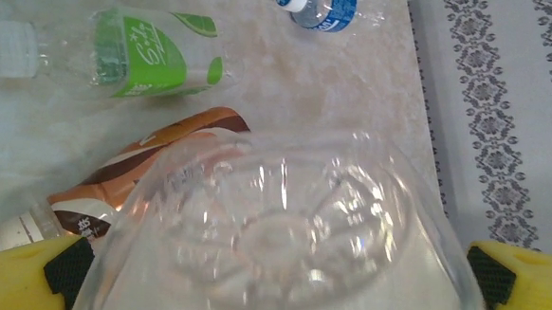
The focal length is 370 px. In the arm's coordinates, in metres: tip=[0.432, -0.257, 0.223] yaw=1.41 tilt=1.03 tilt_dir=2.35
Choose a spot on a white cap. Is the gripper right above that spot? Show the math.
White cap: at (13, 37)
Spot straight below the gripper: (49, 244)
Error right in the picture ≈ -0.048 m
Error up in the picture ≈ 0.110 m
Picture right, in the arm's axes = (cos(yaw), sin(yaw)) = (cos(1.41), sin(1.41)) = (0.160, 0.987)
Picture up, in the arm's axes = (-sin(yaw), cos(yaw)) = (-0.987, 0.160)
Move = error right × picture right + error up × picture up = -0.048 × (0.160, 0.987) + 0.110 × (-0.987, 0.160) = (-0.116, -0.030) m
New position = tip + move = (0.432, -0.257) + (-0.116, -0.030) = (0.316, -0.287) m
Distance to move = √((-0.116)² + (-0.030)²) = 0.120 m
Lined up (within 0.02 m)? 0.120 ≥ 0.02, so no
